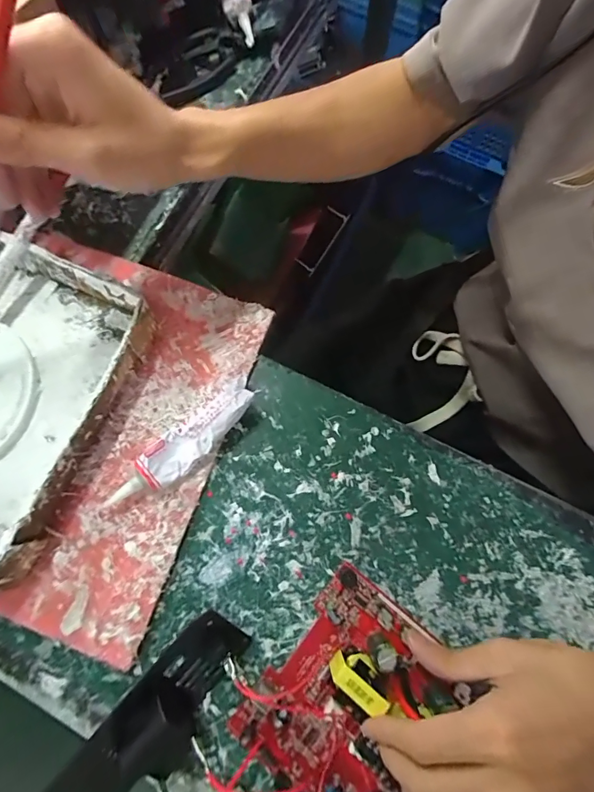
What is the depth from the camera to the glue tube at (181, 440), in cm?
29.9
